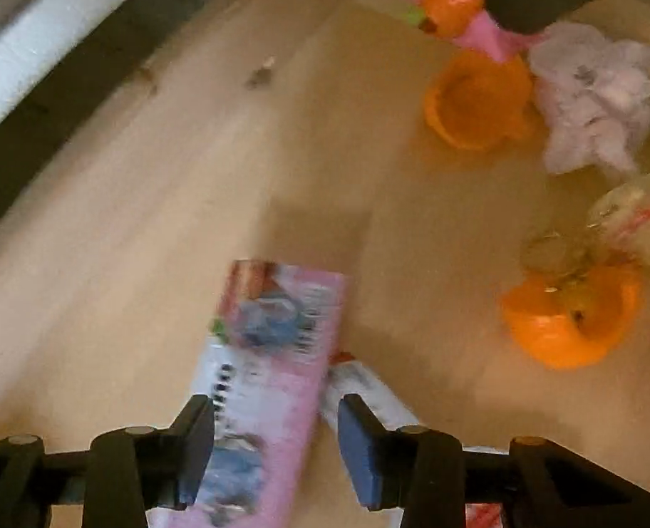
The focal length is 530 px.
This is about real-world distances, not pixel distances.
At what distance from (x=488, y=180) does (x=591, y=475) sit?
185 mm

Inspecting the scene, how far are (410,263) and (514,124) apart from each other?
0.09 metres

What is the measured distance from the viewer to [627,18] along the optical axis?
0.22 meters

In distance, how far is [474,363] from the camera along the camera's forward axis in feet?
0.70

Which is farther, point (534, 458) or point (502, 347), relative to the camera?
point (502, 347)

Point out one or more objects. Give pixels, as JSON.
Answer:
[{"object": "drawer floor", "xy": [143, 207]}, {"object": "pink snack packet", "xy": [264, 400]}]

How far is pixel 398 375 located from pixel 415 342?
1.6 cm

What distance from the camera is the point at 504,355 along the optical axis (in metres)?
0.21

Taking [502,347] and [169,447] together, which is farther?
[502,347]

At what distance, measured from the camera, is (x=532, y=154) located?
249mm

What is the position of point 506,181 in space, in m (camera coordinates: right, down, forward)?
(0.088, -0.040, 0.244)

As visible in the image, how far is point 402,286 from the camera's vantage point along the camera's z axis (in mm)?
227

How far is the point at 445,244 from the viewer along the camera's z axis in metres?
0.23

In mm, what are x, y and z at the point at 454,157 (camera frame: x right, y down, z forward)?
(63, -52, 250)

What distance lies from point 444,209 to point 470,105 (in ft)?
0.19

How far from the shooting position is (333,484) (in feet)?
0.65

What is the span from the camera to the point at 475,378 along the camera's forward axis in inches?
8.36
